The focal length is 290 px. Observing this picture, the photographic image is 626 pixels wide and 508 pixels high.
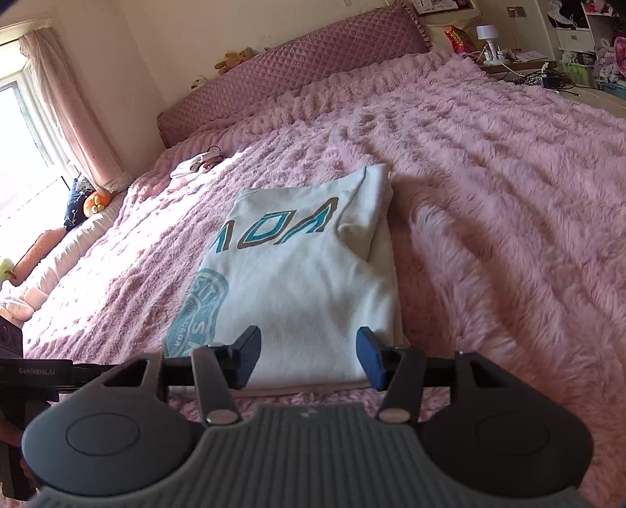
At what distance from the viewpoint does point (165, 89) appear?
2.008 meters

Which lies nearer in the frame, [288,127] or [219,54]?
[288,127]

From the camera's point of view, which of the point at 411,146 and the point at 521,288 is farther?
the point at 411,146

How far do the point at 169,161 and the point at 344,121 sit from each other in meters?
1.223

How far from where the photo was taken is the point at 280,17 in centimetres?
157.7

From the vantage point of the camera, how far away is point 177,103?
6.461ft

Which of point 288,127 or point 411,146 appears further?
point 288,127

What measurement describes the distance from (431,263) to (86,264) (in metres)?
1.289

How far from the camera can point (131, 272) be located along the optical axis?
57.0cm

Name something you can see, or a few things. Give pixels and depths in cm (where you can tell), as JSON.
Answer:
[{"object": "quilted headboard", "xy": [293, 66], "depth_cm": 159.2}, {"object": "curtain", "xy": [75, 104]}, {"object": "small garment", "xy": [195, 163], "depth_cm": 132.2}]

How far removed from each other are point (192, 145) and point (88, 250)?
3.027 feet

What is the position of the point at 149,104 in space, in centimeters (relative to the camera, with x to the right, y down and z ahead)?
(-133.2, -132.2, 190.9)

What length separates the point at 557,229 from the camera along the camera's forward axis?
17.6cm

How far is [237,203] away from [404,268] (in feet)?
1.057

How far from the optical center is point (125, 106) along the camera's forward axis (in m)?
1.651

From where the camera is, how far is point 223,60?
1.833m

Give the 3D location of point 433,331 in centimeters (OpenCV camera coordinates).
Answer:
(7.9, 4.4, 17.1)

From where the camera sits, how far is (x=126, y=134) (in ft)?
5.451
